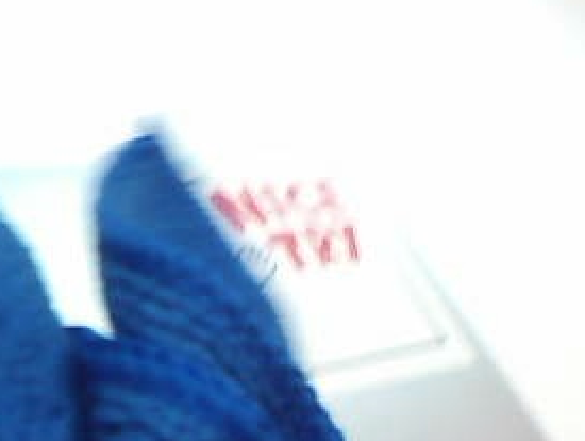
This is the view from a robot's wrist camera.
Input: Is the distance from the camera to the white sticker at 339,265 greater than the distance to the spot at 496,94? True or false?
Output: false
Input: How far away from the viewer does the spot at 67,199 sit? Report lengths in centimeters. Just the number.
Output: 27.5
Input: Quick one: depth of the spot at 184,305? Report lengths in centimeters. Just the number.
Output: 13.8
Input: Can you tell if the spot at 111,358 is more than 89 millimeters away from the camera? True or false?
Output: true
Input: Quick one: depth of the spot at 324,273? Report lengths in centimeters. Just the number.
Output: 29.8
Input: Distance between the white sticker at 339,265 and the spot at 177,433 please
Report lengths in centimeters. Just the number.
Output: 17.9
